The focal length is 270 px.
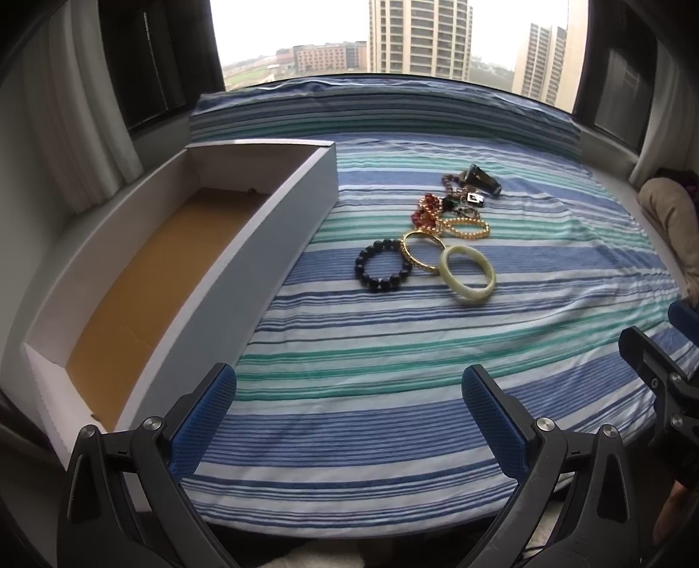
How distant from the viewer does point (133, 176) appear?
0.573 metres

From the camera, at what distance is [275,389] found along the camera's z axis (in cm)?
24.3

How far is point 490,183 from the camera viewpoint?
1.376 feet

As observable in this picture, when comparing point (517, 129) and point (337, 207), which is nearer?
point (337, 207)

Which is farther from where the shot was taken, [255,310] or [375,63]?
[375,63]

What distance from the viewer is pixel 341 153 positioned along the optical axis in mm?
518

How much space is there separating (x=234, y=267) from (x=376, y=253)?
186 mm

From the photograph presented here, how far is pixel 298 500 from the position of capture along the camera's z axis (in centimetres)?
17.8

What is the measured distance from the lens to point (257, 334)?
0.279 metres

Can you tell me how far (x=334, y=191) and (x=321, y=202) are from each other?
4.3 centimetres

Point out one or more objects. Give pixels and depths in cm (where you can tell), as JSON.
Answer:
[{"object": "long white box", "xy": [280, 227], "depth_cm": 27.5}, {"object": "pale green jade bangle", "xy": [468, 280]}, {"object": "gold bangle", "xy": [422, 252]}, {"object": "black band", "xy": [483, 179]}, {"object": "dark bead bracelet", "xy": [383, 271]}, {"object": "striped sheet", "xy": [393, 372], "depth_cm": 25.1}]

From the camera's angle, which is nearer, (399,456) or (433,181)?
(399,456)

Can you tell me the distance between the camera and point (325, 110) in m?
0.557

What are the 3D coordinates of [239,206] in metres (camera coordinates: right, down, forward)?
(-0.183, -0.140, 0.417)

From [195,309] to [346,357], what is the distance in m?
0.149

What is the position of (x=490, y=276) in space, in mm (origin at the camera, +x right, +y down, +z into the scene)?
(180, -16, 305)

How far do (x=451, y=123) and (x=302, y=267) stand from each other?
0.578 m

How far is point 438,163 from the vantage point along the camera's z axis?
0.489 meters
